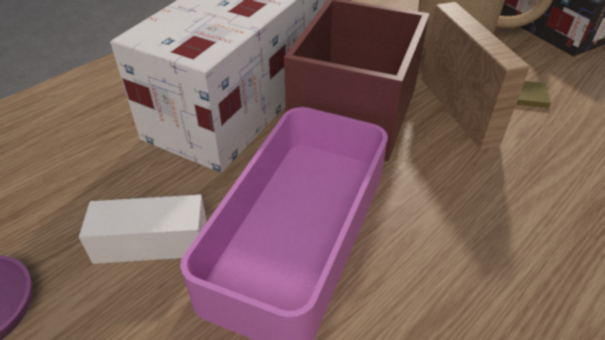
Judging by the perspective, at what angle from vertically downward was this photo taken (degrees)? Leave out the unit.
46
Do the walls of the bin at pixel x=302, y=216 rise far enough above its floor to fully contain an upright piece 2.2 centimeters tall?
Yes.
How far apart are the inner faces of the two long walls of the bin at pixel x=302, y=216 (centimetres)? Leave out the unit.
6.3
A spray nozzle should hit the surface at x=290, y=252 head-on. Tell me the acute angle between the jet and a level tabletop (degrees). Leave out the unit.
90
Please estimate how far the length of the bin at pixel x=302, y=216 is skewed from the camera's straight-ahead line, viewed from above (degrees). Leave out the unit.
22
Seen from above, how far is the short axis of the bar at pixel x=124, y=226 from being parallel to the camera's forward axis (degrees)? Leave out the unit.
5
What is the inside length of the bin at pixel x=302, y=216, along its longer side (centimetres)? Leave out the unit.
13.9
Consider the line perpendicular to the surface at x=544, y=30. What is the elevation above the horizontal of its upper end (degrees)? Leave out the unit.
0
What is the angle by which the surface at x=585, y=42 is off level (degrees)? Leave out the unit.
89
